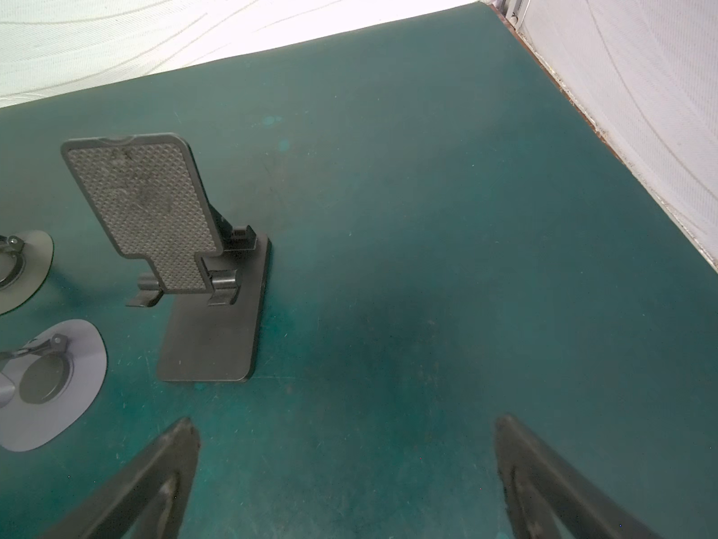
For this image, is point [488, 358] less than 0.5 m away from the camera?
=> Yes
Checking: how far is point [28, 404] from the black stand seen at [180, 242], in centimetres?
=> approx 17.6 cm
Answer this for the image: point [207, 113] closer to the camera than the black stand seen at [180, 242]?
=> No
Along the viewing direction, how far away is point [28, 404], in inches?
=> I'd say 8.3 in.
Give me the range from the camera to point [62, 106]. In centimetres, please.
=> Maybe 36.0 cm.
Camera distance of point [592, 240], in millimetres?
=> 254 mm.
